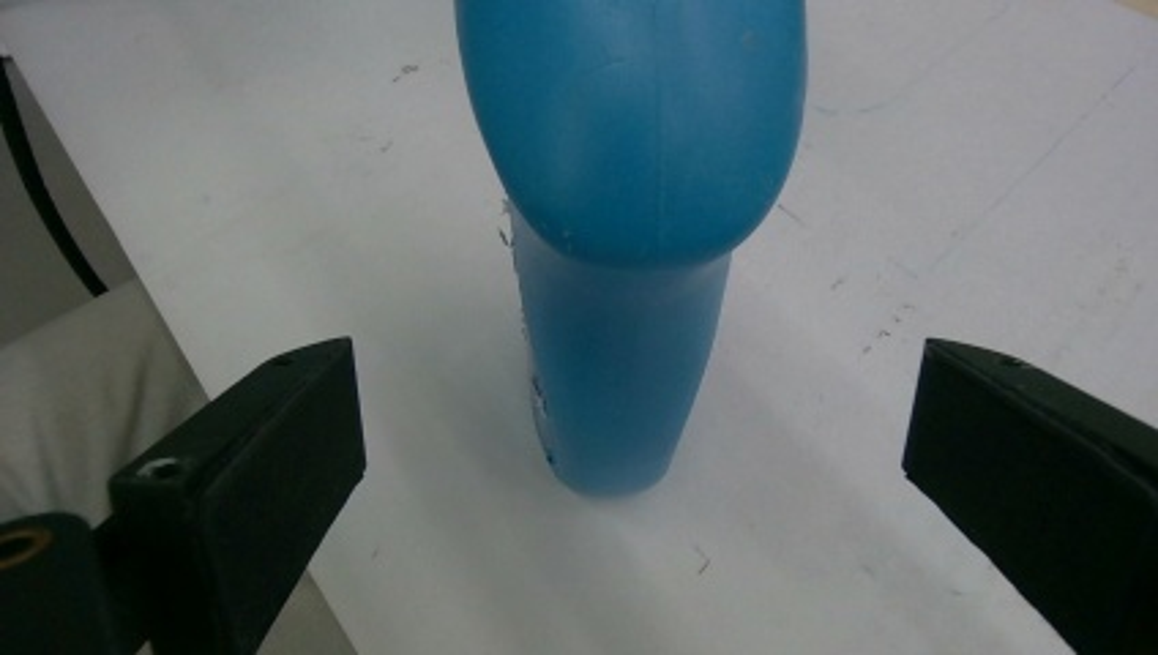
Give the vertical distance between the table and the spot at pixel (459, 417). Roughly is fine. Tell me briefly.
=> Its height is 0 millimetres.
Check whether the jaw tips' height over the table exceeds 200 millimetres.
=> No
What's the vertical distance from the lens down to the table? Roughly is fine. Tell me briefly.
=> It's 210 millimetres up.
